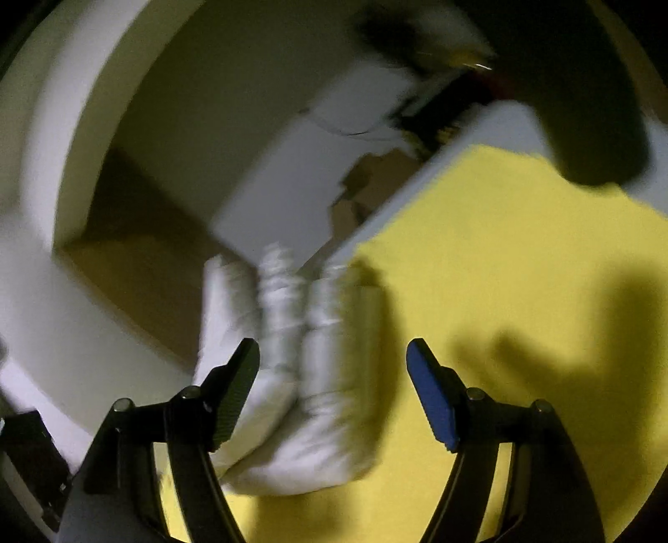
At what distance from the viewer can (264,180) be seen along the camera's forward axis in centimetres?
162.8

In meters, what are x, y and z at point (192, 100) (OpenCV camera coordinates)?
(-0.975, -1.234, 1.285)

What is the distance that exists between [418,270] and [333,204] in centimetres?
112.5

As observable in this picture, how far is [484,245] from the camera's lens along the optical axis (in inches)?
9.02

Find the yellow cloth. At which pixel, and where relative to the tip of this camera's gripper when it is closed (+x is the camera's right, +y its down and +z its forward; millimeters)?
[522,272], offset (161, -41, 45)

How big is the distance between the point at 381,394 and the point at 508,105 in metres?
0.561

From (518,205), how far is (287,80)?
5.423 feet

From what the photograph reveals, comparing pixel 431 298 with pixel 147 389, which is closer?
pixel 431 298

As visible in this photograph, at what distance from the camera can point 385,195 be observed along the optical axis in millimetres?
1183

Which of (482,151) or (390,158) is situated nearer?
(482,151)

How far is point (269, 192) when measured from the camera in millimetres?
1674

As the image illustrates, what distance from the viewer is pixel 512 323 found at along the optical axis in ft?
0.525

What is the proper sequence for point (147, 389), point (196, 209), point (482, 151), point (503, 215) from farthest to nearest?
point (196, 209)
point (147, 389)
point (482, 151)
point (503, 215)

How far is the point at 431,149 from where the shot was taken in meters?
1.178

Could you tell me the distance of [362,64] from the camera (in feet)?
3.969

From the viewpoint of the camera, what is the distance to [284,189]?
1.667 meters

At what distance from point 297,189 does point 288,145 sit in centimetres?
31.3

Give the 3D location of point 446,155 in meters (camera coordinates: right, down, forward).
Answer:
(0.226, -0.240, 0.431)
